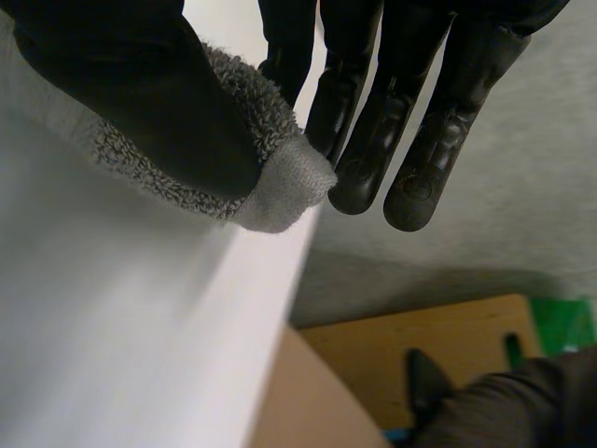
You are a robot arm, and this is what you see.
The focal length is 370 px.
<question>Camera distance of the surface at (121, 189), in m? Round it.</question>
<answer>0.19m</answer>
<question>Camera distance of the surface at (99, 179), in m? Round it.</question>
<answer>0.18m</answer>
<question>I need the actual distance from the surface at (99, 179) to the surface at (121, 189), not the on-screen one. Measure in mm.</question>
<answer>12mm</answer>
